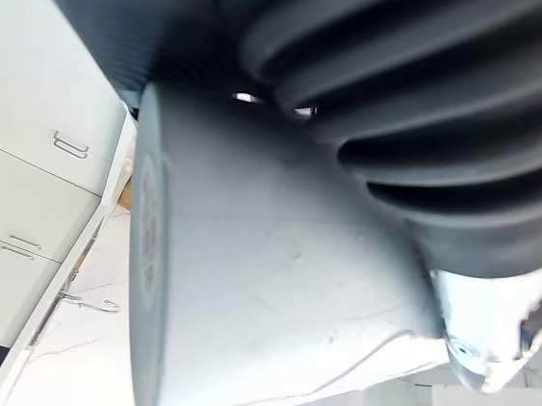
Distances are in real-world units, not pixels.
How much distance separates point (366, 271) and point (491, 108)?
0.137ft

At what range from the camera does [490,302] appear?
0.066 metres

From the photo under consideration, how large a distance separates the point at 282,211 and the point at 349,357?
0.133 feet

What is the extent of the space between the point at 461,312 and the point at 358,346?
2.9 cm

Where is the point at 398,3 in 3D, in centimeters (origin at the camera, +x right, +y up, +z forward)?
(1.9, 3.0, 4.4)

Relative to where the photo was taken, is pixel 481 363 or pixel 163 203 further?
pixel 481 363

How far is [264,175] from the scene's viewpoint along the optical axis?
6.3cm

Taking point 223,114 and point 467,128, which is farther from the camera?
point 223,114

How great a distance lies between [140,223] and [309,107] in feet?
0.175

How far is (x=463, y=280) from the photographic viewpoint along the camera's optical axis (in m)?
0.065

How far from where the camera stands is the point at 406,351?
7.7cm

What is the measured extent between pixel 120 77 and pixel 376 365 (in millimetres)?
97

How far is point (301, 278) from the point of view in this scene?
0.062 m

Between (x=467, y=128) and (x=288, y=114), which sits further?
(x=288, y=114)

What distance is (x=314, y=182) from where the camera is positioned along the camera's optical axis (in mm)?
67

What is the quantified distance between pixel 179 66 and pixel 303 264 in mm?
52

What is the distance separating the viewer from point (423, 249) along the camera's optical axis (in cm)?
6.9

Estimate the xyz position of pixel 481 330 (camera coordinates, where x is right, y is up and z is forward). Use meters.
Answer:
(0.056, -0.034, 0.071)

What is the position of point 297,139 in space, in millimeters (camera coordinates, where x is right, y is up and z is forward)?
(7, 15, 71)

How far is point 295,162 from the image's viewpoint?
6.7 centimetres

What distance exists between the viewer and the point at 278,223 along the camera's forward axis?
62 mm
